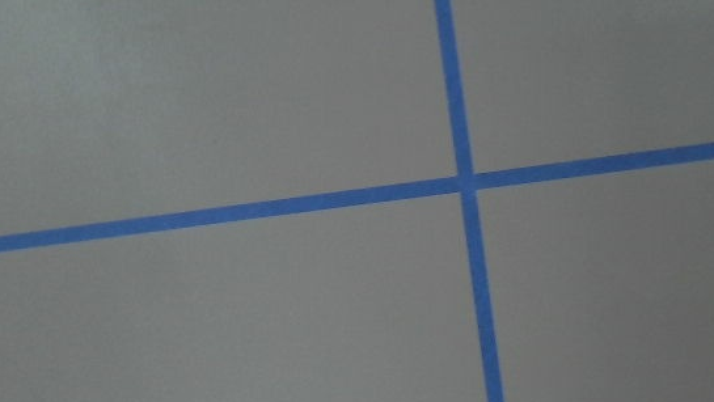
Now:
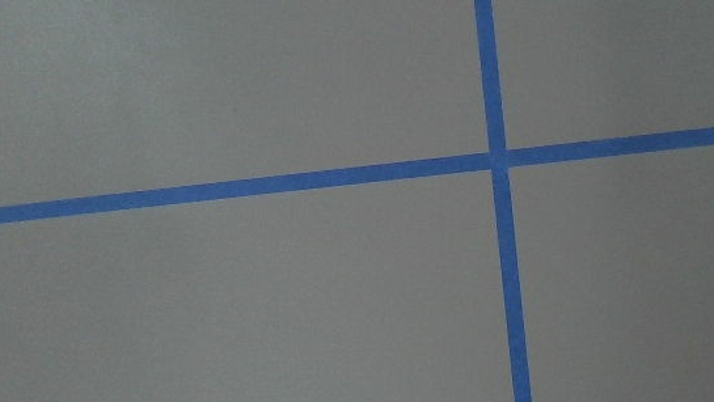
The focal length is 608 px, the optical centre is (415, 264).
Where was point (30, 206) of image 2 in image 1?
[24, 236]
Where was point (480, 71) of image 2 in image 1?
[446, 99]
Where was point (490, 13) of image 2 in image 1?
[455, 44]
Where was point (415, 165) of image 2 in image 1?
[388, 189]
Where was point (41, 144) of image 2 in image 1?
[32, 178]
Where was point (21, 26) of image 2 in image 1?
[11, 67]
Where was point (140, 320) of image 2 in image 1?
[130, 342]
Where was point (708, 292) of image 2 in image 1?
[668, 303]
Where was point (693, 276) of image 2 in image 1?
[654, 289]
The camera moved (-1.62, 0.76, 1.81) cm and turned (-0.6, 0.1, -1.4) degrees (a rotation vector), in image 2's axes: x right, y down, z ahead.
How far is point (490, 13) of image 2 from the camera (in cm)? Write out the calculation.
Match in image 1: (455, 44)
Lens distortion: small
With the camera's turn undone = (455, 44) rotated by (0.6, -0.1, 1.4) degrees = (460, 38)
Shift in x = 460 - 490 = -30 px
Pixels from centre = 460 - 415 = 45 px
Depth = (focal length · move right - pixels from centre · move ahead) / shift = (608 · (-1.62) - 45 · 1.81) / (-30) = (-984.96 - 81.45) / (-30) = -1066.41 / (-30) = 35.5 cm
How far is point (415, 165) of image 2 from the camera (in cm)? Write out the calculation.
Match in image 1: (388, 189)
Lens distortion: small
With the camera's turn undone = (388, 189) rotated by (0.6, -0.1, 1.4) degrees = (389, 182)
Shift in x = 389 - 415 = -26 px
Pixels from centre = 389 - 415 = -26 px
Depth = (focal length · move right - pixels from centre · move ahead) / shift = (608 · (-1.62) - (-26) · 1.81) / (-26) = (-984.96 - (-47.06)) / (-26) = -937.9 / (-26) = 36.1 cm
